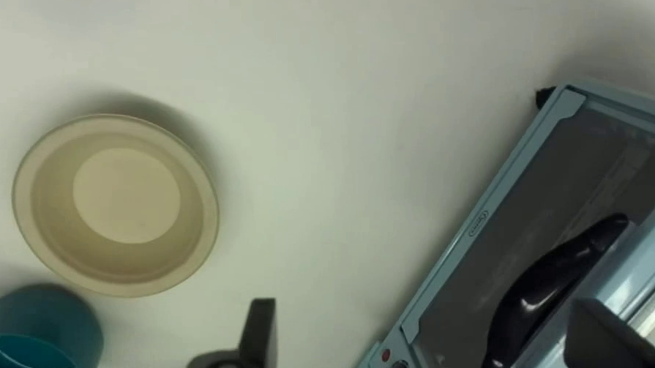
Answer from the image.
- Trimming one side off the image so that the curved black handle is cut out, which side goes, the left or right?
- Right
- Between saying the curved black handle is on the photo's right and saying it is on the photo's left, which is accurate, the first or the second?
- The first
